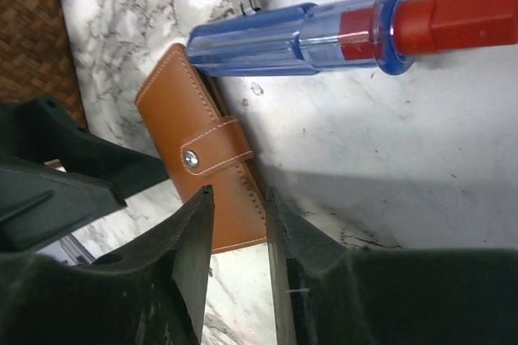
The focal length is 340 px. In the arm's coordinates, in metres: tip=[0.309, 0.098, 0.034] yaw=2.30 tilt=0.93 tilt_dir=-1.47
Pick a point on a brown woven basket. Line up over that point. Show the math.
Brown woven basket: at (24, 58)
Where the gripper would land: (253, 187)
Gap right in the picture: about -0.265 m
Gap up in the picture: about 0.045 m
Picture right, in the arm's axes = (cos(yaw), sin(yaw)) = (cos(2.30), sin(2.30)) = (-0.666, 0.746)
Picture up, in the arm's axes = (-sin(yaw), cos(yaw)) = (-0.746, -0.666)
Move = gap right * picture right + gap up * picture up = -0.265 * (-0.666, 0.746) + 0.045 * (-0.746, -0.666) = (0.143, -0.228) m
New position = tip + move = (0.309, 0.098) + (0.143, -0.228) = (0.452, -0.130) m
Length of the move = sqrt(0.143^2 + (-0.228)^2) = 0.269 m
Lined up before moving (within 0.02 m)? 0.269 >= 0.02, so no
